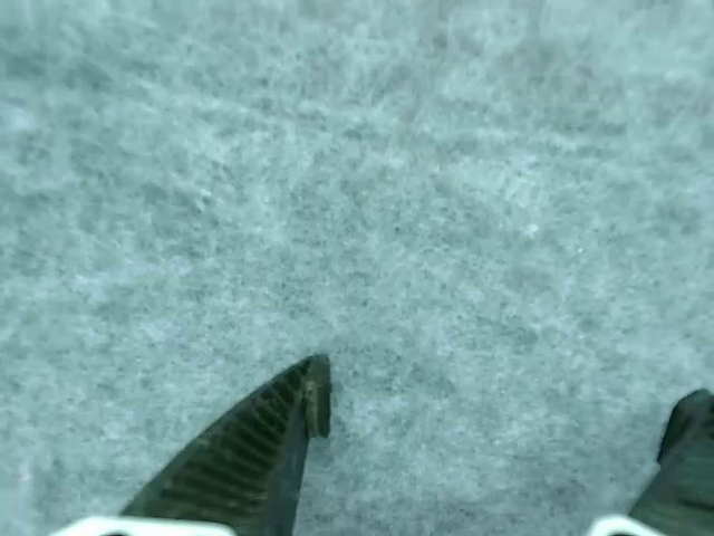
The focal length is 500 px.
Estimate the camera's range to the spot at pixel column 121, row 351. In cm, please.
Answer: 11.9
Give the depth of the spot at pixel column 441, row 16 relative to the camera. In cm, please.
Answer: 10.7
distance camera the spot at pixel column 561, row 132
In cm, please.
Answer: 11.1
